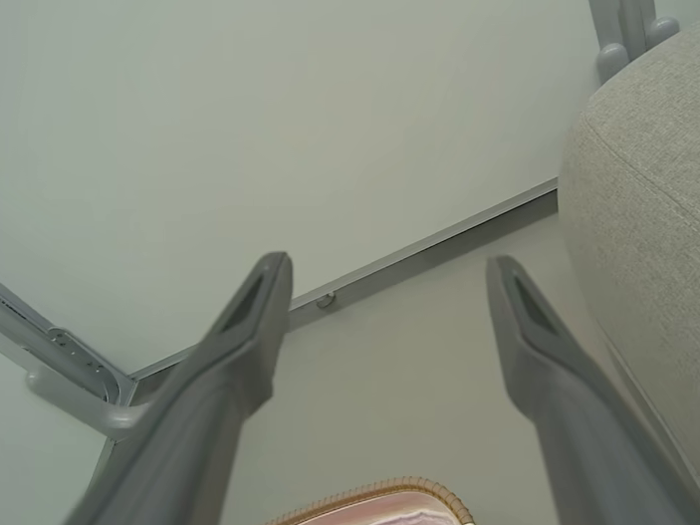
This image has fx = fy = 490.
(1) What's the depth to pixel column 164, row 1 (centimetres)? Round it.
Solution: I'd estimate 56 centimetres.
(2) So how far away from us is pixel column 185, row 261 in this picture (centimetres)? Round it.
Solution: Pixel column 185, row 261 sits about 79 centimetres away.
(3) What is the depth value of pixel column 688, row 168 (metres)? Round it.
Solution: Approximately 0.27 metres.
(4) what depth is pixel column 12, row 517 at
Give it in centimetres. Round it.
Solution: It's roughly 65 centimetres from the lens.
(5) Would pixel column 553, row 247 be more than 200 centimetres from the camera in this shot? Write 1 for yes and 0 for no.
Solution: 0
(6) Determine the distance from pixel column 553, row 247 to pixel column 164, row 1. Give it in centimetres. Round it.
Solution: My estimate is 63 centimetres.
